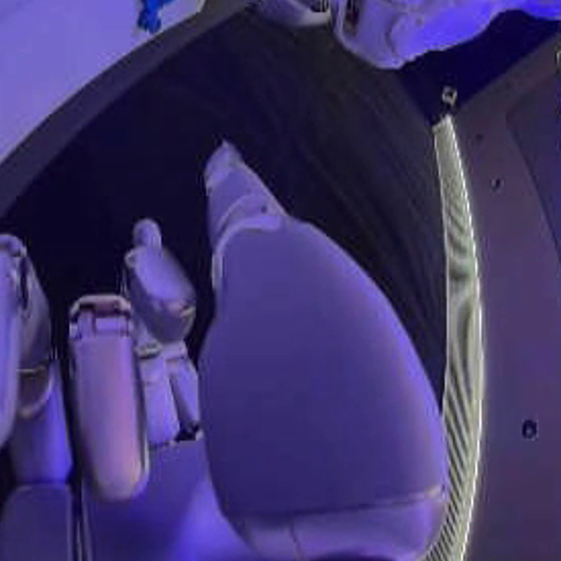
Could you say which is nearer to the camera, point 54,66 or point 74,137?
point 54,66

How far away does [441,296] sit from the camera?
4.811 feet

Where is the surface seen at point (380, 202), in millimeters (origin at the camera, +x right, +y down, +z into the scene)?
(458, -274, 1204)

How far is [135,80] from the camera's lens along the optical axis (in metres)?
0.32

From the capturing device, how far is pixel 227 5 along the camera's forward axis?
444mm

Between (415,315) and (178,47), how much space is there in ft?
3.95

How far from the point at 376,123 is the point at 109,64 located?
1540 millimetres

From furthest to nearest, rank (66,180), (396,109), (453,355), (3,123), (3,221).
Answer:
(396,109) → (453,355) → (66,180) → (3,221) → (3,123)

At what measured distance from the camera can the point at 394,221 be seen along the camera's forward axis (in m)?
1.26

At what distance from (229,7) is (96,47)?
413 mm

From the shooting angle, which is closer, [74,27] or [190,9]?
[74,27]

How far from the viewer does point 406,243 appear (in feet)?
4.23

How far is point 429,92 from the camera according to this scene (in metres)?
2.39

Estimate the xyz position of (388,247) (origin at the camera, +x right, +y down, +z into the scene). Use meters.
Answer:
(0.466, -0.109, 1.148)

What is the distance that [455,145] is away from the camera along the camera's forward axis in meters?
2.21

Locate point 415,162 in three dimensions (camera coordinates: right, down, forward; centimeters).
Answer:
(93.4, -62.5, 172.5)

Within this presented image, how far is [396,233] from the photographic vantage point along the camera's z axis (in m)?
1.24

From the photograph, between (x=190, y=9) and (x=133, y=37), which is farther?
(x=190, y=9)

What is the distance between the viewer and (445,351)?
4.486ft

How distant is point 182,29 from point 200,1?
0.247 feet

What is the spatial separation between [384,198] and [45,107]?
1.30m

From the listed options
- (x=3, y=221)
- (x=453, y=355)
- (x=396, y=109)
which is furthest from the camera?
(x=396, y=109)

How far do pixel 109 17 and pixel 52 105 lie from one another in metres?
0.08
